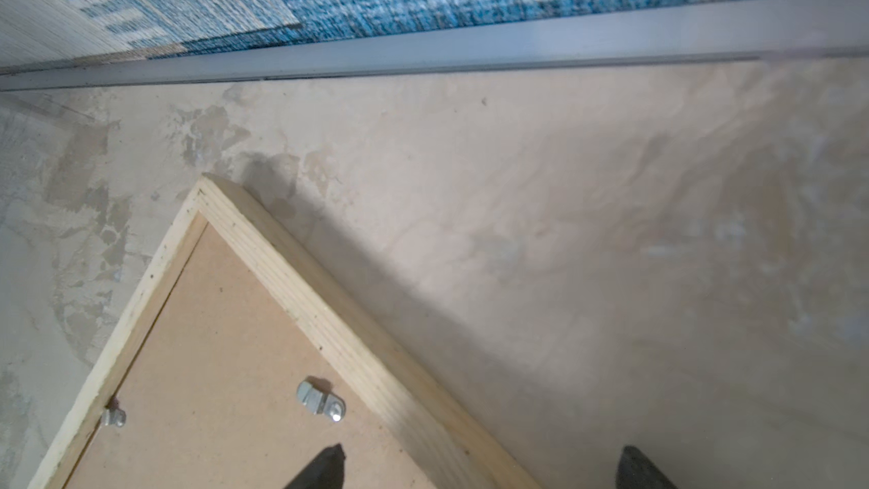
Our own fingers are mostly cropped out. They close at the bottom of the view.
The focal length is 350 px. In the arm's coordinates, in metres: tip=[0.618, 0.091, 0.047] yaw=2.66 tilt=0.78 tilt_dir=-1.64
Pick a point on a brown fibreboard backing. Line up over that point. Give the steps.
Brown fibreboard backing: at (173, 479)
Going straight down, the gripper lands at: (484, 466)
Error right in the picture ~ -0.174 m
Error up in the picture ~ -0.025 m
Picture right, in the arm's axes = (cos(yaw), sin(yaw)) = (cos(2.66), sin(2.66)) = (-0.886, 0.463)
Picture up, in the arm's axes = (-sin(yaw), cos(yaw)) = (-0.463, -0.886)
Move = error right * picture right + error up * picture up = -0.174 * (-0.886, 0.463) + (-0.025) * (-0.463, -0.886) = (0.166, -0.058) m
Goal = tip + move = (0.618, 0.091) + (0.166, -0.058) = (0.784, 0.033) m
Distance to move = sqrt(0.166**2 + (-0.058)**2) = 0.176 m
Lined up before moving (within 0.02 m)? 0.176 >= 0.02, so no
